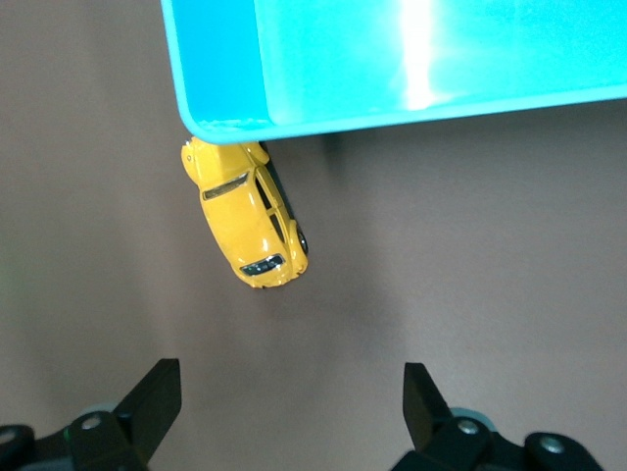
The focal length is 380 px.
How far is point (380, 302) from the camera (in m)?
0.25
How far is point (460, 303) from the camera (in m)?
0.25
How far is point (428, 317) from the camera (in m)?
0.25
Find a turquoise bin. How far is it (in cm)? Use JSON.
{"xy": [266, 69], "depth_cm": 22.4}
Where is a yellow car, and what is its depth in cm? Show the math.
Pixel: (256, 230)
Edges: (209, 223), (281, 191)
Size in pixels = sqrt((281 - 209)^2 + (223 - 191)^2) = 79 px
Physical size: about 4.7 cm
Depth = focal length * physical size / size in pixels = 380 * 4.7 / 79 = 22.6 cm
